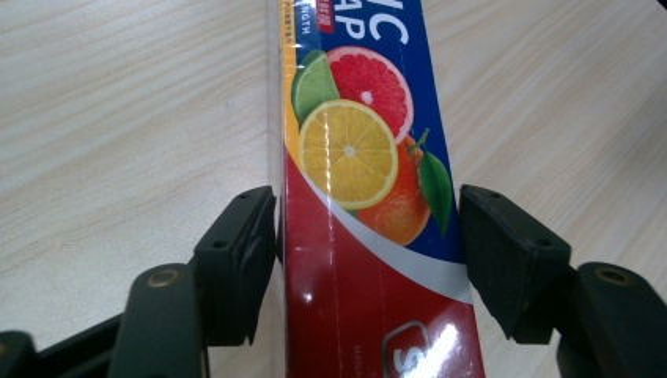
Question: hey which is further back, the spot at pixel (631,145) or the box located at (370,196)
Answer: The spot at pixel (631,145)

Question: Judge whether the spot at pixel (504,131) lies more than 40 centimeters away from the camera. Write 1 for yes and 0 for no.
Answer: 0

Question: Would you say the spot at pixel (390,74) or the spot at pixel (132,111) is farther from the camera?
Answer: The spot at pixel (132,111)

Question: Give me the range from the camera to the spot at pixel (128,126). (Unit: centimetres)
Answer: About 13.7 centimeters

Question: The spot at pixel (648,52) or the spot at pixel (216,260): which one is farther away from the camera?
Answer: The spot at pixel (648,52)

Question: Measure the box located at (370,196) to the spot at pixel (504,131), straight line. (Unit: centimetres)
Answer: About 12.5 centimeters

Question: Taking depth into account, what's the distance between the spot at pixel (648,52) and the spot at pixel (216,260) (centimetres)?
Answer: About 29.7 centimeters

